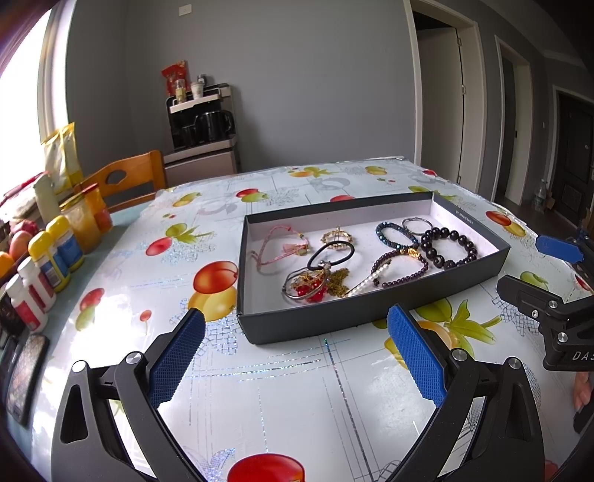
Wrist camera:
Input: Along the viewing direction, how far away is the surface at (329, 240)?
a. 1263 mm
b. 607 mm
c. 292 mm
d. 140 mm
Output: c
Input: Of the surface at (169, 249) and the surface at (468, 277), which has the smaller depth?
a. the surface at (468, 277)
b. the surface at (169, 249)
Output: a
Input: How far is the surface at (295, 145) located from the surface at (236, 104)?
a. 465 mm
b. 312 mm
c. 209 mm
Output: a
Input: How far off is the surface at (295, 145) from whoever took this picture?
a. 758 mm
b. 1362 mm
Output: b
Input: I'd like the distance from the camera to the surface at (236, 104).
a. 597 mm
b. 2248 mm
c. 1158 mm
d. 308 mm
Output: c
Input: What is the depth value of the surface at (193, 247)?
a. 316 mm
b. 603 mm
Output: a
Input: Checking: how far is the surface at (171, 366) from my camera right now?
a. 128 mm
b. 38 mm
c. 233 mm
d. 70 mm
Output: d
